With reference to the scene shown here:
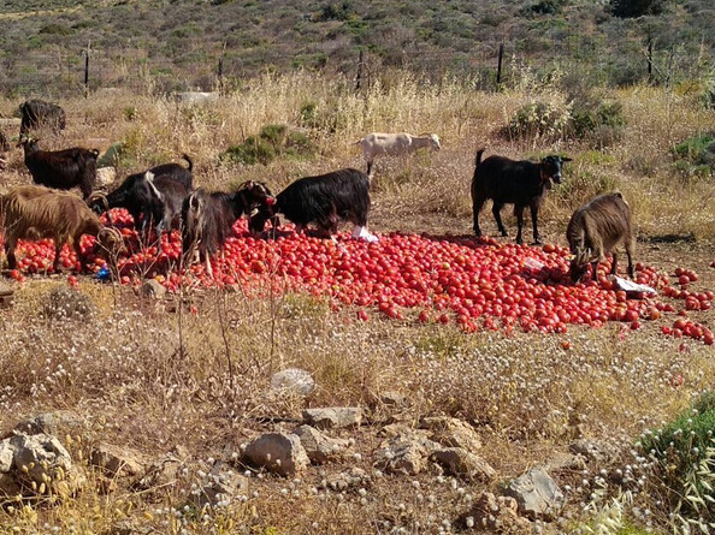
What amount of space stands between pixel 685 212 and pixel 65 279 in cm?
891

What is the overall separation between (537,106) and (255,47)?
21088mm

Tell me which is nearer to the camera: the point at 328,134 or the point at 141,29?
the point at 328,134

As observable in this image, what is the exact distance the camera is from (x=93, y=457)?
4.57m

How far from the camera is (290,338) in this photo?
268 inches

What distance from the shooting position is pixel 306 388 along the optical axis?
5939 mm

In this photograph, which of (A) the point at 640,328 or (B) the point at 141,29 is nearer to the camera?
(A) the point at 640,328

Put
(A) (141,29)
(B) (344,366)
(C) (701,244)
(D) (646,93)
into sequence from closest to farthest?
(B) (344,366), (C) (701,244), (D) (646,93), (A) (141,29)

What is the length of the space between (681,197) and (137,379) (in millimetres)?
10606

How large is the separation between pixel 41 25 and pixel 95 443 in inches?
1849

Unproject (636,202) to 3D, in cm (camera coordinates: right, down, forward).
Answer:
(406, -97, 1360)

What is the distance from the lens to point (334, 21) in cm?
4241

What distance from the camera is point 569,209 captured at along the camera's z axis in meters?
13.8

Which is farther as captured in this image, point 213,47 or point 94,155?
point 213,47

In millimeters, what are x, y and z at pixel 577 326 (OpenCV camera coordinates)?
(2058, 548, 8764)

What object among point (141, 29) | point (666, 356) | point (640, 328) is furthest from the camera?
point (141, 29)

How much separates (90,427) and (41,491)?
819 mm

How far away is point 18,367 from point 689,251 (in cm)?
914

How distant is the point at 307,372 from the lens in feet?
20.4

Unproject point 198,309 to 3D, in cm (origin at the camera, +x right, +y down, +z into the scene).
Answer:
(-128, 34, 707)

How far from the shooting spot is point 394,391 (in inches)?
240

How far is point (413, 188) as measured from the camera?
14.8m

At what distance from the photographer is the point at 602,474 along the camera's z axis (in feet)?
15.7
